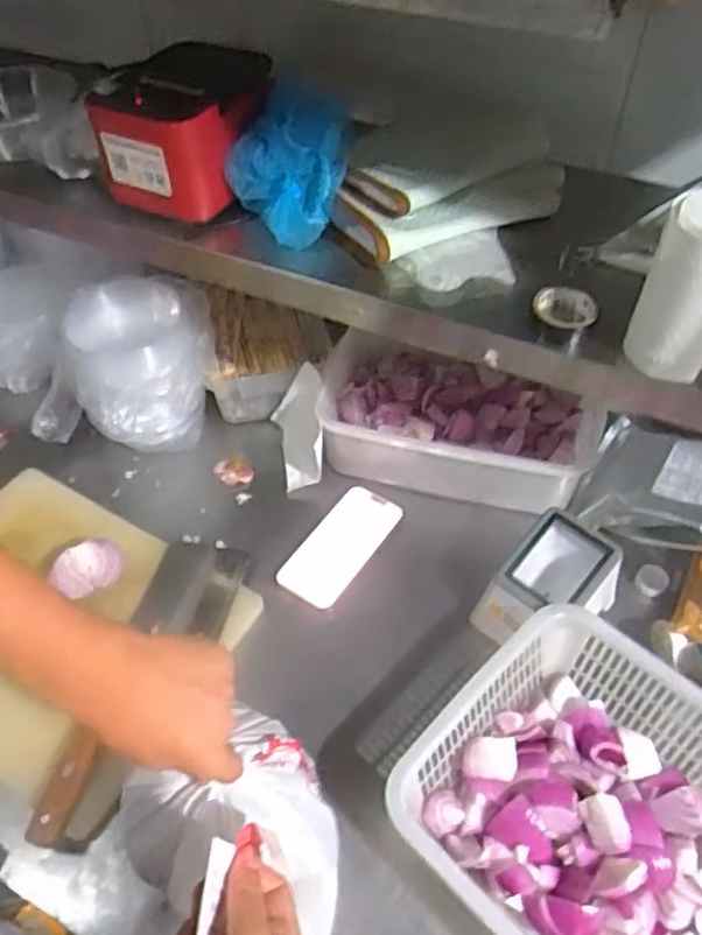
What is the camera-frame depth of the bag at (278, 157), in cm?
65.2
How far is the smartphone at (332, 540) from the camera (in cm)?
82.3
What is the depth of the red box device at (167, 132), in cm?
67.9
